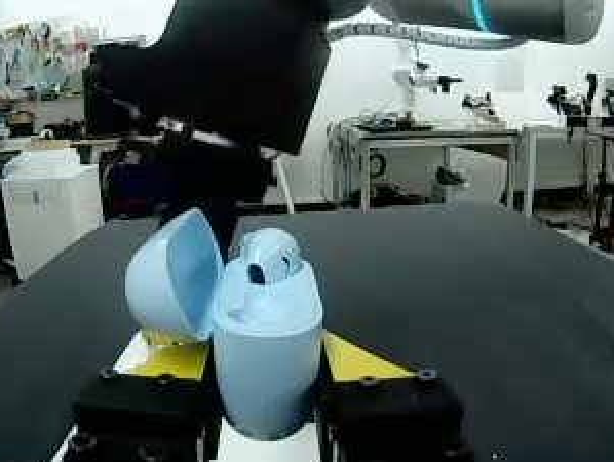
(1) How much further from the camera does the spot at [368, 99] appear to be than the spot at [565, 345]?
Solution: Around 2.65 m
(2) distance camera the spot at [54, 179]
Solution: Around 1.88 m
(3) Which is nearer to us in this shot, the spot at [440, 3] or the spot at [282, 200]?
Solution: The spot at [440, 3]
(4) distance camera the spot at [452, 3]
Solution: Around 0.22 m
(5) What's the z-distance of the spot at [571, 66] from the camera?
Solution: Around 2.94 m
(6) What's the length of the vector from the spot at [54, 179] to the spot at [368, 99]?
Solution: Around 2.12 m
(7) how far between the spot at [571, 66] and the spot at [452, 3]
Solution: Around 3.65 m
